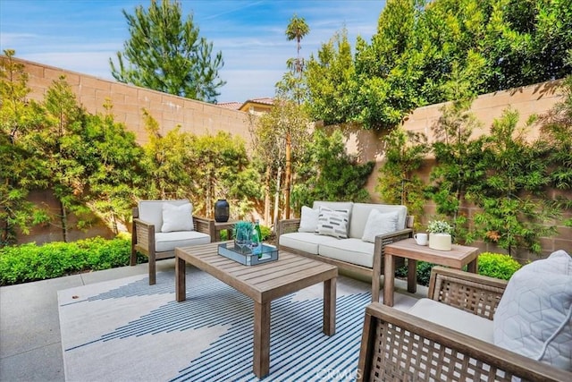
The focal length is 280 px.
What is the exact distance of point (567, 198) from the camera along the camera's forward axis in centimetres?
302

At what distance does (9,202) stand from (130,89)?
2387mm

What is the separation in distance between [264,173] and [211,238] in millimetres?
2402

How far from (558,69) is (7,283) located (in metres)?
7.15

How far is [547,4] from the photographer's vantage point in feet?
10.5

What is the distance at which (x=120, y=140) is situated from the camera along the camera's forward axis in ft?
14.1

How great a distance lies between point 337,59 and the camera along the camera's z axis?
534 cm

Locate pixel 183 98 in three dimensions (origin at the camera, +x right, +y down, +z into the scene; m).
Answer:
(-2.00, -1.80, 5.39)

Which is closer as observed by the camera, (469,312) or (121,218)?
(469,312)

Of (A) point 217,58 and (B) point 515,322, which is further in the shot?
(A) point 217,58

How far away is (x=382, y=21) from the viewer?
4504 millimetres

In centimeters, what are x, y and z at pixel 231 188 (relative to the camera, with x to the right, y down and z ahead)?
(-112, -5, 564)

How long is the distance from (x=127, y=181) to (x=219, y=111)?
234 cm

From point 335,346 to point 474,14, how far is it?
15.2 feet

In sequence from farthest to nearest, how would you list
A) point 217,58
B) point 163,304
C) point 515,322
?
point 217,58 → point 163,304 → point 515,322

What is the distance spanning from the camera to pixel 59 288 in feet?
9.96

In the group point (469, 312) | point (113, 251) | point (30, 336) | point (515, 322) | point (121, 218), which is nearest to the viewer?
point (515, 322)

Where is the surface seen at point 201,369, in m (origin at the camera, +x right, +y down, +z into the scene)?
(-0.53, 1.13, 1.75)

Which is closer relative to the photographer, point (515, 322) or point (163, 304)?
point (515, 322)

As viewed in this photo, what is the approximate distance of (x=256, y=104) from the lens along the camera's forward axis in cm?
1059

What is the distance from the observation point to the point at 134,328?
222 centimetres

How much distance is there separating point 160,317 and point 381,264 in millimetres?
2120

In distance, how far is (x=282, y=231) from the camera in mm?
3949
